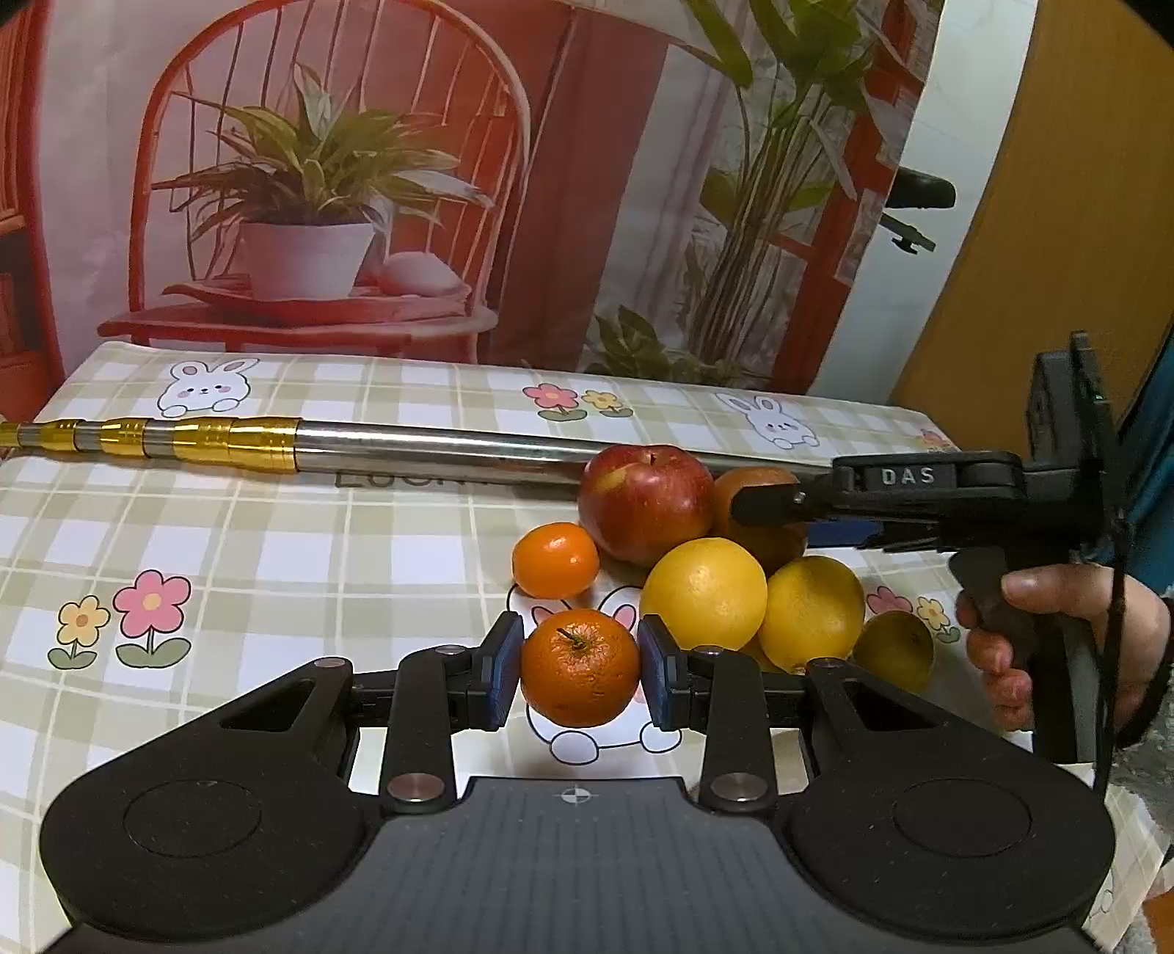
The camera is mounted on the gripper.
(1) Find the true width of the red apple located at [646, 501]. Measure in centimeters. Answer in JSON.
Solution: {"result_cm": 6.8}
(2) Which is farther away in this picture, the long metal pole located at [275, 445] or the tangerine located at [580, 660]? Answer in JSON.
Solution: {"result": "long metal pole"}
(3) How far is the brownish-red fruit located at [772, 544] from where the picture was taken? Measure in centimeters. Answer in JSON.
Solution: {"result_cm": 24.6}
